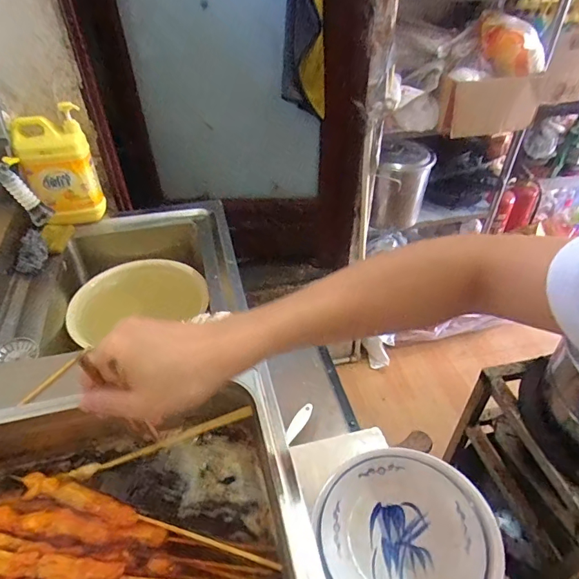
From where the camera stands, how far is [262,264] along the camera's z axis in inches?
59.16

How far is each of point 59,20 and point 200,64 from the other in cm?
42.3

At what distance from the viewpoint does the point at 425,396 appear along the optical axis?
59.59 inches

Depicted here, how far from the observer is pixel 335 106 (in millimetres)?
1139

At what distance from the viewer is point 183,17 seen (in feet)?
4.10

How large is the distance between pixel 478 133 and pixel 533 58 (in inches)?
9.55

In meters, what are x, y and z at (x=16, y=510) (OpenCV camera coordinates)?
(-0.261, 0.211, 0.418)

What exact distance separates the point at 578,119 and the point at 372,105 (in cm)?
119.6

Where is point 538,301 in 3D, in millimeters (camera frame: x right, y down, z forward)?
(173, 8, 304)

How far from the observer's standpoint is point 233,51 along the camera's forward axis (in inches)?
47.23

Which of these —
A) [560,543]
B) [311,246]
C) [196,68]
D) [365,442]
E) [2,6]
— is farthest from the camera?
[311,246]

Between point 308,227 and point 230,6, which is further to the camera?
point 308,227

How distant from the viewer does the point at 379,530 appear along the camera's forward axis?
421mm

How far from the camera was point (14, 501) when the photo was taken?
42.5cm

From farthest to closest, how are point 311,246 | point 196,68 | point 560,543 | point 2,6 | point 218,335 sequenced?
point 311,246 > point 196,68 > point 2,6 > point 560,543 > point 218,335

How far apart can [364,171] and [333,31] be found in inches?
14.68

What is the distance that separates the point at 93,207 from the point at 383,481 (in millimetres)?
910

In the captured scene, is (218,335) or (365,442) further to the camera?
(365,442)

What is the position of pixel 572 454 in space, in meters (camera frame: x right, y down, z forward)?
(0.444, 0.260, 0.689)

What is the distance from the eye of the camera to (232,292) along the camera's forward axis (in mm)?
884

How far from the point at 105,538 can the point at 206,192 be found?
1.12m

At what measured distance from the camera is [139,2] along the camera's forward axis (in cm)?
128.3

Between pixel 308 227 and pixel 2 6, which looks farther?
pixel 308 227
